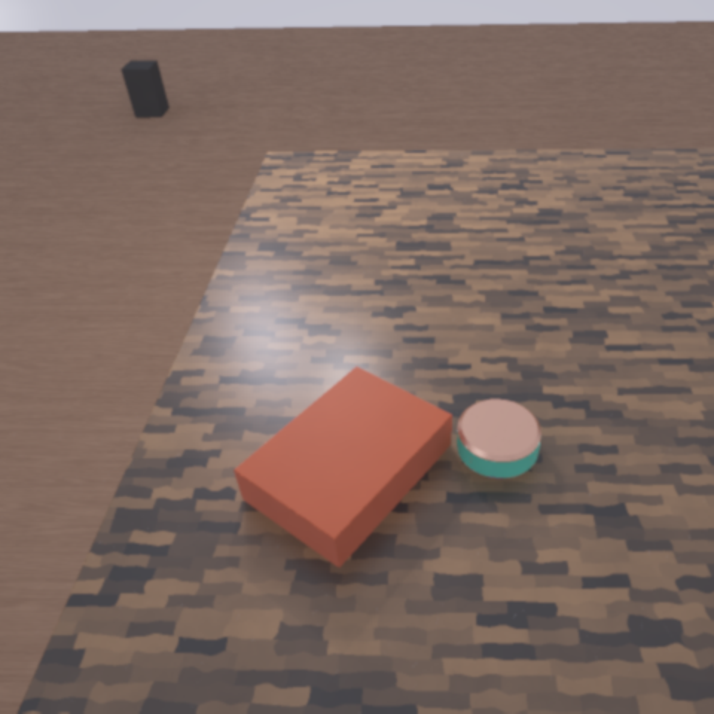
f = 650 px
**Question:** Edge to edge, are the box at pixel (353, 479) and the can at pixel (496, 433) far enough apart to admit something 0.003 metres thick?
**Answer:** yes

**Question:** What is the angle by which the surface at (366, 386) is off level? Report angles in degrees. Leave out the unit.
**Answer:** 0

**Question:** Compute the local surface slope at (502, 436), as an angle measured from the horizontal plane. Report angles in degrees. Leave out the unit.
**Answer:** 0

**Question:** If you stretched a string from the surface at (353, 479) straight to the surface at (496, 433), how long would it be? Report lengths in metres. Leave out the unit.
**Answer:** 0.154

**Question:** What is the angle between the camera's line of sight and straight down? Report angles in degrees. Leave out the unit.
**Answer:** 49

